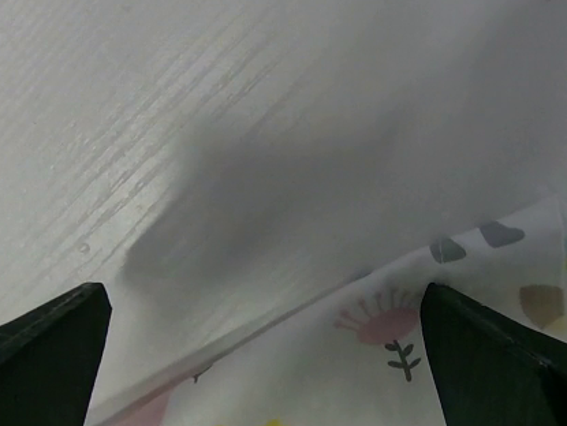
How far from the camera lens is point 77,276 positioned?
0.156 meters

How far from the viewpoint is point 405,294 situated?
151 millimetres

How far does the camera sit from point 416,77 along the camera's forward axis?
0.136 meters

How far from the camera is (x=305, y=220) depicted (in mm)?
147

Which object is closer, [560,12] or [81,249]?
[560,12]

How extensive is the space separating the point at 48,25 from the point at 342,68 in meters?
0.078

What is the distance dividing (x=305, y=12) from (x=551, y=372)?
0.315 ft

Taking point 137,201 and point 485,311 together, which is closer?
point 485,311

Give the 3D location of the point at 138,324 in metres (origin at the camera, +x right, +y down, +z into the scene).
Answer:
(-0.043, 0.033, 0.159)

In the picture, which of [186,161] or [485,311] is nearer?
[485,311]

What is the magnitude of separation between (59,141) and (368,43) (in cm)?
8.7

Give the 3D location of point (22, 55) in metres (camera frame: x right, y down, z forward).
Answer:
(-0.070, -0.042, 0.142)

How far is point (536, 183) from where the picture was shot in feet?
0.461

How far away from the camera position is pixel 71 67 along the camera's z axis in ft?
0.463

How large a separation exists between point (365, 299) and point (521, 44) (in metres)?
0.076

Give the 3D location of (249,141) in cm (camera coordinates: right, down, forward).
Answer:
(-0.9, -1.9, 14.3)

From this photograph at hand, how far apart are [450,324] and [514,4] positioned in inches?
3.05

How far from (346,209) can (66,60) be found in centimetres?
8.5

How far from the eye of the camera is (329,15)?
0.133 meters

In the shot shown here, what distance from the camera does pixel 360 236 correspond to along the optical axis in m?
0.147

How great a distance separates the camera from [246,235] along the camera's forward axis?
14.9cm
